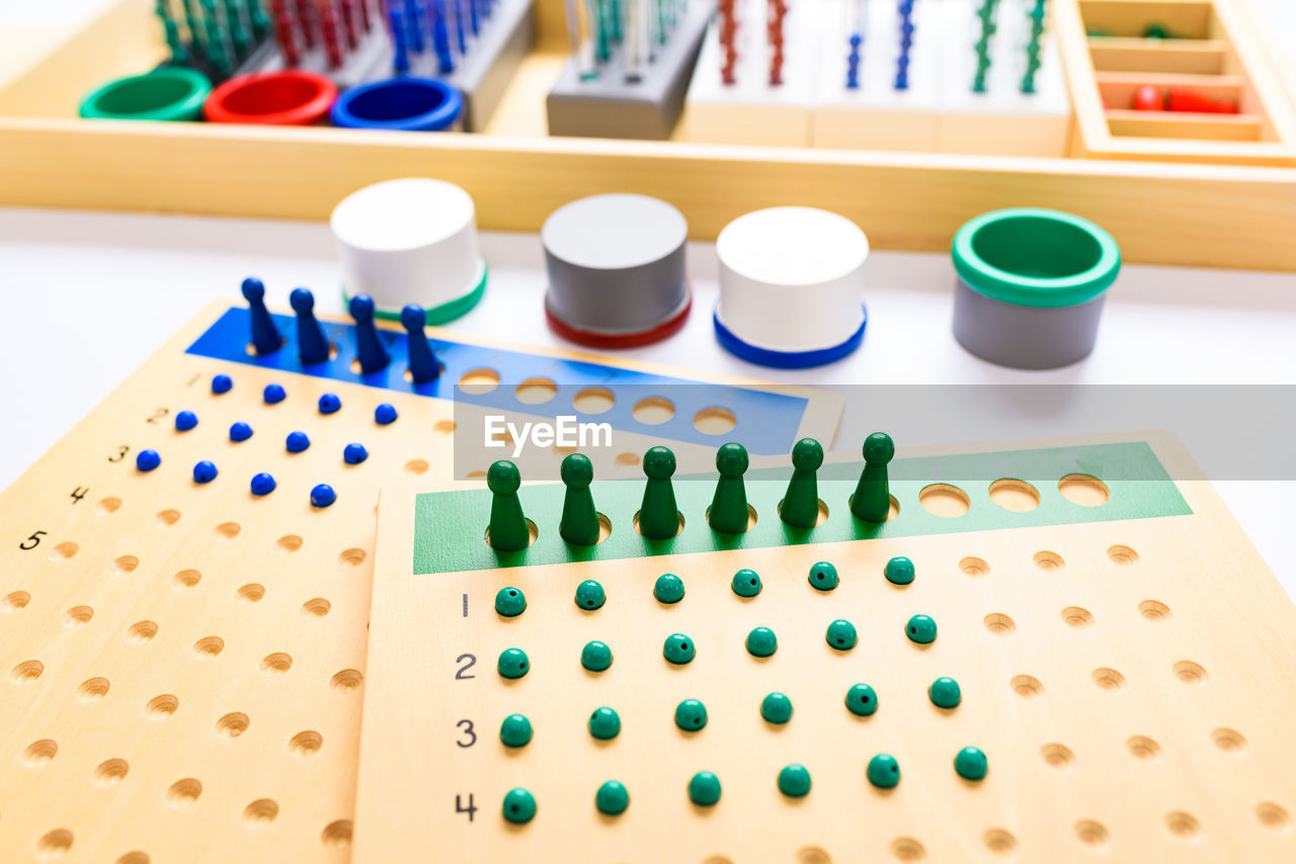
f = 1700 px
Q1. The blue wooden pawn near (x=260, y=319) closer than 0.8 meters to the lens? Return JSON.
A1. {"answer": true}

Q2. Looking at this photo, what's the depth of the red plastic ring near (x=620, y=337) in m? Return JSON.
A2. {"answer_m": 0.547}

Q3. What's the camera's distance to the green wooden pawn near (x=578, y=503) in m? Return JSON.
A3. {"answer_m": 0.458}

